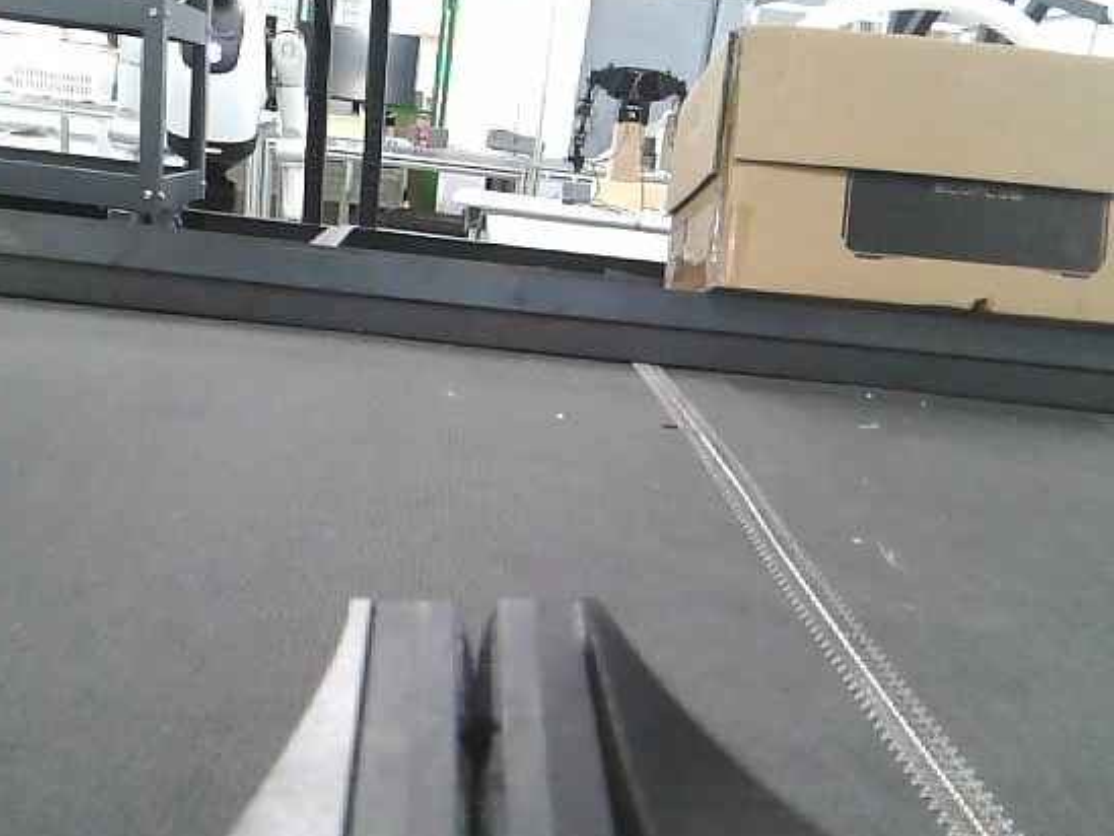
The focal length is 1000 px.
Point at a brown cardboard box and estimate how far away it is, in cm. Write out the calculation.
Position in the image: (855, 165)
Edge pixels: (887, 300), (908, 37)
Span in the image = √((908 − 887)² + (300 − 37)²) = 264 px
True span ≈ 23.6 cm
Distance from the camera = focal length × true span ÷ span in the image = 1000 × 23.6 ÷ 264 = 89.4 cm
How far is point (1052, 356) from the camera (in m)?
0.948
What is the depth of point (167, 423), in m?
0.674
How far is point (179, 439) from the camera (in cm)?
64.3
